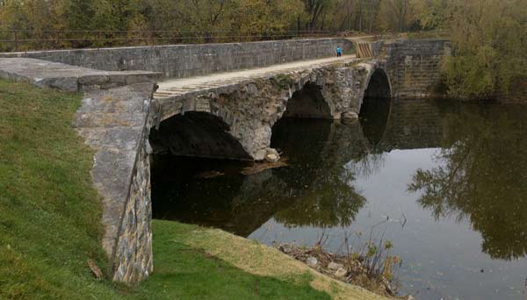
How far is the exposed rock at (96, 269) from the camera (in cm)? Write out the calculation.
Edge pixels: (88, 259), (101, 279)
True size: about 26.5 cm
Apparent size = sqrt((101 - 88)^2 + (279 - 259)^2) = 24 px
Focal length: about 480 px
Distance from the camera = focal length * true size / apparent size = 480 * 26.5 / 24 = 530.0 cm
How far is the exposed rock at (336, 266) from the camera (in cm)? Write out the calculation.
Edge pixels: (328, 263), (342, 267)
True size: about 35.4 cm
Apparent size = sqrt((342 - 328)^2 + (267 - 263)^2) = 15 px
Distance from the camera = focal length * true size / apparent size = 480 * 35.4 / 15 = 1132.8 cm
